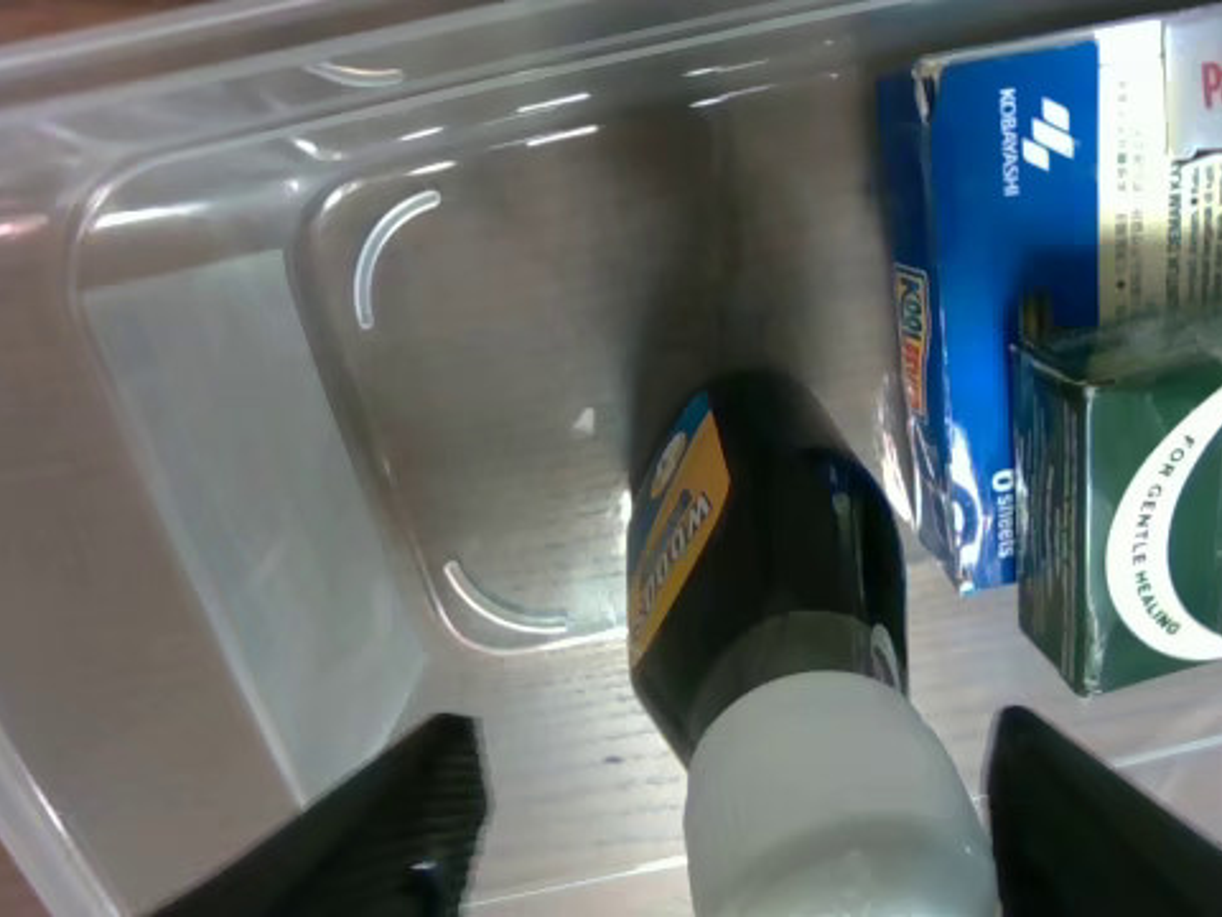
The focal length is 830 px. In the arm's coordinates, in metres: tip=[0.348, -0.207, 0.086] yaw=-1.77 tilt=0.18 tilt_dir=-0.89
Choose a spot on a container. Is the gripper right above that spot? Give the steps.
Container: at (314, 240)
Going straight down, the gripper lands at: (663, 477)
Gap right in the image ≈ -0.069 m
Gap up in the image ≈ 0.051 m
Image right, in the arm's axes = (cos(yaw), sin(yaw)) = (cos(-1.77), sin(-1.77)) = (-0.198, -0.980)
Image up, in the arm's axes = (-sin(yaw), cos(yaw)) = (0.980, -0.198)
Move = gap right · image right + gap up · image up = -0.069 · (-0.198, -0.980) + 0.051 · (0.980, -0.198) = (0.064, 0.058) m
Goal = tip + move = (0.348, -0.207) + (0.064, 0.058) = (0.412, -0.149) m
Distance to move = √(0.064² + 0.058²) = 0.086 m
Lined up (within 0.02 m)? 0.086 ≥ 0.02, so no
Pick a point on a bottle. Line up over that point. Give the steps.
Bottle: at (836, 829)
Going straight down, the gripper lands at: (663, 477)
Gap right in the image ≈ 0.009 m
Gap up in the image ≈ 0.008 m, after correcting for the viewing angle (in raw pixels, the point is below the landing spot)
Image right, in the arm's axes = (cos(yaw), sin(yaw)) = (cos(-1.77), sin(-1.77)) = (-0.198, -0.980)
Image up, in the arm's axes = (-sin(yaw), cos(yaw)) = (0.980, -0.198)
Move = gap right · image right + gap up · image up = 0.009 · (-0.198, -0.980) + 0.008 · (0.980, -0.198) = (0.006, -0.010) m
Goal = tip + move = (0.348, -0.207) + (0.006, -0.010) = (0.354, -0.217) m
Distance to move = √(0.006² + (-0.010)²) = 0.012 m
Already lined up (within 0.02 m)? 0.012 < 0.02, so yes
